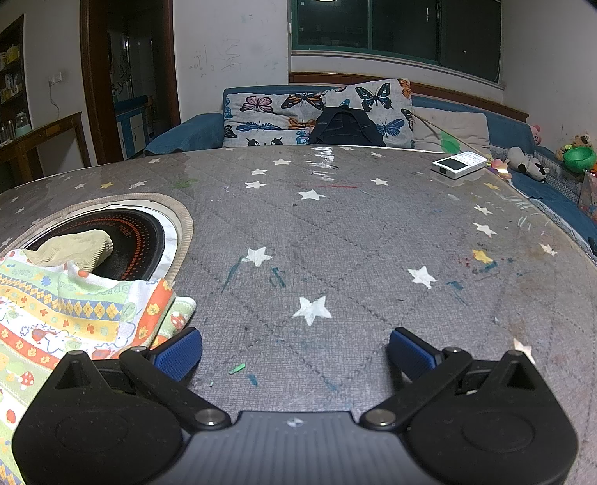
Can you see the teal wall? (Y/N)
N.
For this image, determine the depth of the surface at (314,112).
About 157.9 cm from the camera.
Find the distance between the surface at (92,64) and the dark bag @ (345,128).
That's roughly 208.1 cm.
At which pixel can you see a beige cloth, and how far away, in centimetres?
(76,247), 21.2 cm
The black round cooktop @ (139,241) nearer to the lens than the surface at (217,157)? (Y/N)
Y.
